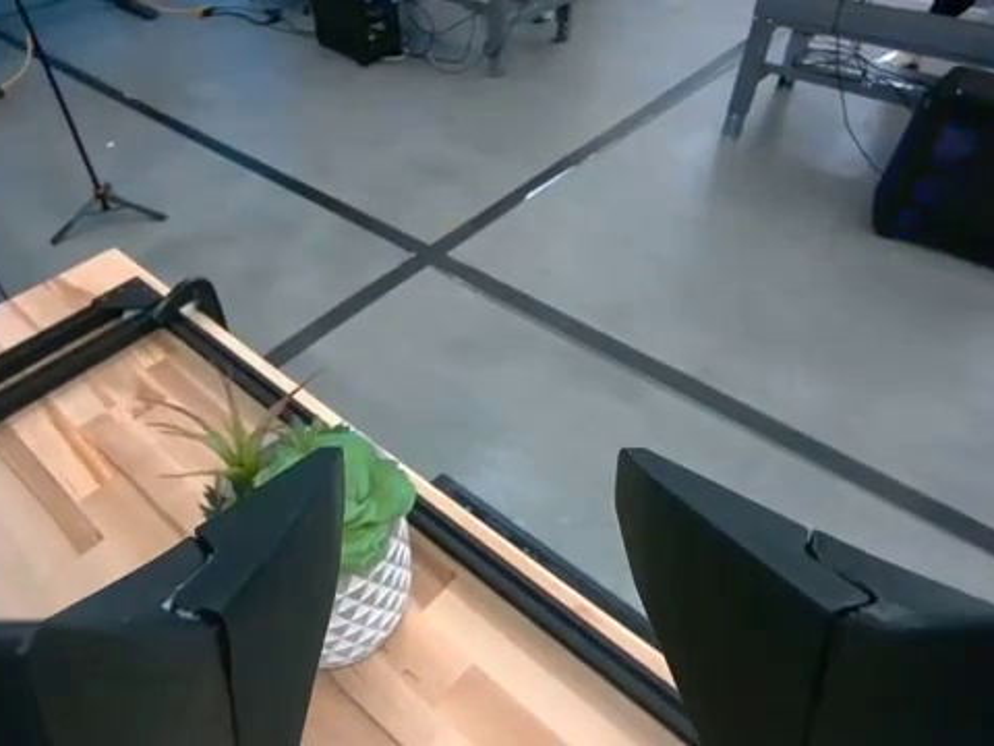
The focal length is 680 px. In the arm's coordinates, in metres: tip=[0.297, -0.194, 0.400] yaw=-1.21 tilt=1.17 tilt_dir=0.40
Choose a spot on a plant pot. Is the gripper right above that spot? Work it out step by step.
Plant pot: at (373, 593)
Spot straight below the gripper: below the image
Error right in the image: about -0.074 m
Error up in the image: about 0.155 m
Image right, in the arm's axes = (cos(yaw), sin(yaw)) = (cos(-1.21), sin(-1.21)) = (0.353, -0.936)
Image up, in the arm's axes = (-sin(yaw), cos(yaw)) = (0.936, 0.353)
Move = error right * image right + error up * image up = -0.074 * (0.353, -0.936) + 0.155 * (0.936, 0.353) = (0.119, 0.124) m
New position = tip + move = (0.297, -0.194) + (0.119, 0.124) = (0.416, -0.070) m
Length of the move = sqrt(0.119^2 + 0.124^2) = 0.172 m
Lined up (within 0.02 m)? 0.172 >= 0.02, so no
